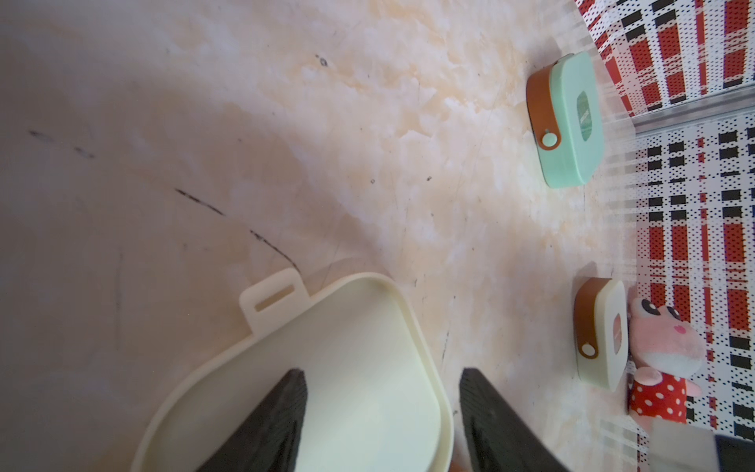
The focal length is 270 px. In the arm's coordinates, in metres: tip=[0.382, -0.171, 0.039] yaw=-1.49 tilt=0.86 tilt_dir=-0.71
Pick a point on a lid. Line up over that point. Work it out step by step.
Lid: pixel (347, 335)
Going straight down, the gripper lands at: (347, 364)
Offset right in the picture ≈ 0.000 m
Offset up in the picture ≈ 0.012 m
Picture right, in the arm's axes = (cos(yaw), sin(yaw)) = (cos(-1.49), sin(-1.49)) = (0.081, -0.997)
Picture up, in the arm's axes = (-sin(yaw), cos(yaw)) = (0.997, 0.081)
Move = offset right × picture right + offset up × picture up = 0.000 × (0.081, -0.997) + 0.012 × (0.997, 0.081) = (0.012, 0.001) m
New position = tip + move = (0.382, -0.171) + (0.012, 0.001) = (0.394, -0.170) m
Length of the move = √(0.012² + 0.001²) = 0.012 m
Lined up before the move (within 0.02 m)? 0.012 < 0.02, so yes
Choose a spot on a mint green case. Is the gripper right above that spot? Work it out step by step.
Mint green case: pixel (570, 163)
Going straight down, the gripper lands at: (347, 364)
Offset right in the picture ≈ 0.208 m
Offset up in the picture ≈ 0.121 m
Picture right, in the arm's axes = (cos(yaw), sin(yaw)) = (cos(-1.49), sin(-1.49)) = (0.081, -0.997)
Picture up, in the arm's axes = (-sin(yaw), cos(yaw)) = (0.997, 0.081)
Move = offset right × picture right + offset up × picture up = 0.208 × (0.081, -0.997) + 0.121 × (0.997, 0.081) = (0.137, -0.198) m
New position = tip + move = (0.382, -0.171) + (0.137, -0.198) = (0.519, -0.369) m
Length of the move = √(0.137² + (-0.198)²) = 0.241 m
Lined up (within 0.02 m)? 0.241 ≥ 0.02, so no
